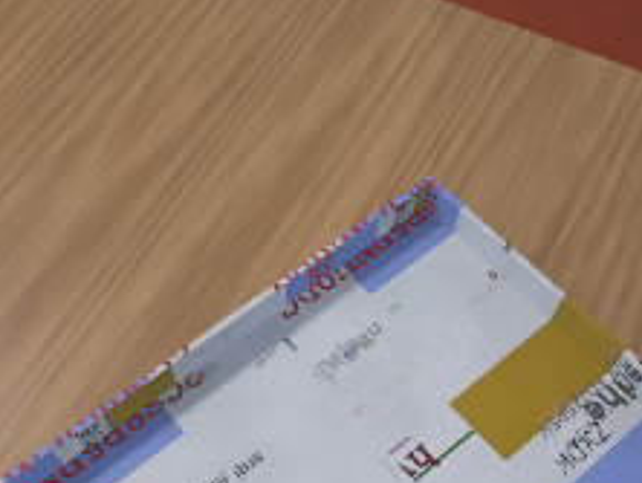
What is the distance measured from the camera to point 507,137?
0.304 meters

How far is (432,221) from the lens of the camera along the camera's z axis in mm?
279

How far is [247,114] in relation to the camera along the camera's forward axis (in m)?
0.310

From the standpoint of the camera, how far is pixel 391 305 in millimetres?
260

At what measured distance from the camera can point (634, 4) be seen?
1.356 m

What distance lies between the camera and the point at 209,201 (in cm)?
28.7

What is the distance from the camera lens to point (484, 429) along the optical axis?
0.236 metres

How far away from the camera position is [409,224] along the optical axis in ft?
0.913

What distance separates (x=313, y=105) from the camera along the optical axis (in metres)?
0.312
